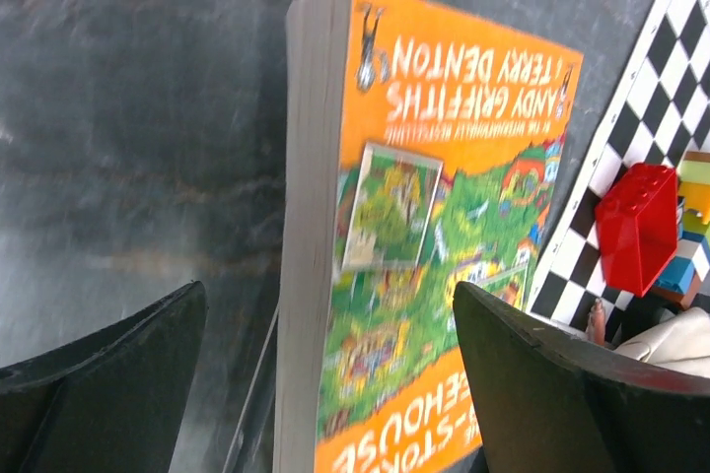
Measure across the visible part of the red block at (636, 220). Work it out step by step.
True size ~ 11.5 cm
Endpoints: (636, 164), (636, 295)
Apparent size = 295 - 164 = 131 px
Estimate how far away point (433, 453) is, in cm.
19.9
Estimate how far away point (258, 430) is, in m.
0.225
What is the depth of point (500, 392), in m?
0.107
